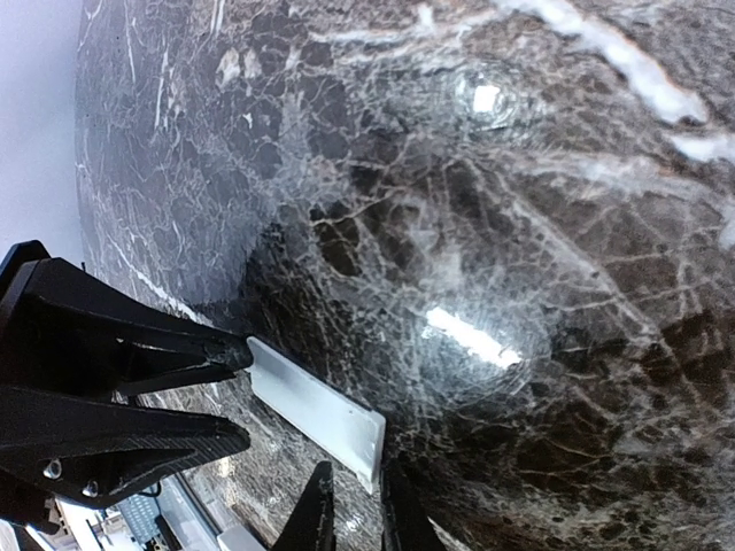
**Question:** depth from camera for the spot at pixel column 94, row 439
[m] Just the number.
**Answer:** 0.080

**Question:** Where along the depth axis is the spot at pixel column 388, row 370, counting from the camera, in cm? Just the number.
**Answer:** 8.7

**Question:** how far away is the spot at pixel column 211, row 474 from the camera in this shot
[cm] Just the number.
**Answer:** 22.9

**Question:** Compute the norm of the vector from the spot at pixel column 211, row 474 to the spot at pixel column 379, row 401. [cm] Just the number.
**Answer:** 20.0

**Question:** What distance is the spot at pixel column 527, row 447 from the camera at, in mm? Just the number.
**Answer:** 65

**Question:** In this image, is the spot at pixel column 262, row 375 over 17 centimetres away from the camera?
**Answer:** no

